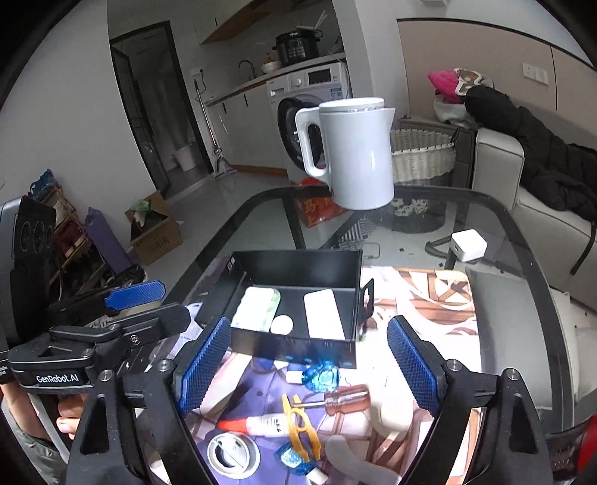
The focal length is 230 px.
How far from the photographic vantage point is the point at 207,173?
7.794 feet

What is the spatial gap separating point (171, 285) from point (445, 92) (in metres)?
1.777

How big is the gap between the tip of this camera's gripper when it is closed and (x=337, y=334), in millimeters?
136

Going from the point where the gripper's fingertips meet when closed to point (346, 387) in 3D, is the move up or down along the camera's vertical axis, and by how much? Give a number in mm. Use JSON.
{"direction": "down", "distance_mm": 100}

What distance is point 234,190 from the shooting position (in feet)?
6.154

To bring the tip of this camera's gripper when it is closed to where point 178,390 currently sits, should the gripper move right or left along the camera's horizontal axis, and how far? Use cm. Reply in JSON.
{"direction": "left", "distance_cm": 4.7}

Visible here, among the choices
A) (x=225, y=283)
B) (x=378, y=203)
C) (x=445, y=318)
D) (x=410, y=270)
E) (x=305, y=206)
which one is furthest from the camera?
(x=305, y=206)

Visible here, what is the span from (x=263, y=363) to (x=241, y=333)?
0.208 ft

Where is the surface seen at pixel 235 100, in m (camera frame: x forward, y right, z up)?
(1.593, -0.648, 1.401)

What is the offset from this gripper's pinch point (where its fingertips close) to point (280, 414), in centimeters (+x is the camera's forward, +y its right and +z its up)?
(5.9, -2.9, -11.8)

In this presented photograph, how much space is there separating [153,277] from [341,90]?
152.7 cm

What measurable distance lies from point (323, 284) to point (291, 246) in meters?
0.162

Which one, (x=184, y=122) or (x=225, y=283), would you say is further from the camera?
(x=184, y=122)

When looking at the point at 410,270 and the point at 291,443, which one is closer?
the point at 291,443

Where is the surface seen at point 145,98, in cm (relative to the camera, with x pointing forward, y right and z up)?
(195.7, -227.7, 223.1)

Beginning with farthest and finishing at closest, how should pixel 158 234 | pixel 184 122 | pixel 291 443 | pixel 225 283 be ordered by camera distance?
pixel 184 122
pixel 158 234
pixel 225 283
pixel 291 443

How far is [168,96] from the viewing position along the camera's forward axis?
2.207 meters

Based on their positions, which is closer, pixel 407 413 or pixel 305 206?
pixel 407 413

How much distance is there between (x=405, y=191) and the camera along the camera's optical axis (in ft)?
1.617

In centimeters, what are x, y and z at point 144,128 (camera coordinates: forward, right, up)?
(187.7, -198.0, 156.3)

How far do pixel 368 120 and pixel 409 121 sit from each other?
0.912 metres

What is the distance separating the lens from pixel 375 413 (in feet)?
0.608

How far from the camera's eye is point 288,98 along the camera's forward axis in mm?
1045

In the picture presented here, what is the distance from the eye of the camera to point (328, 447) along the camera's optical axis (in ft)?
0.547

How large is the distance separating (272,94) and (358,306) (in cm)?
152.3

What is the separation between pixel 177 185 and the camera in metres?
2.427

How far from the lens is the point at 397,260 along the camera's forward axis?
0.340 m
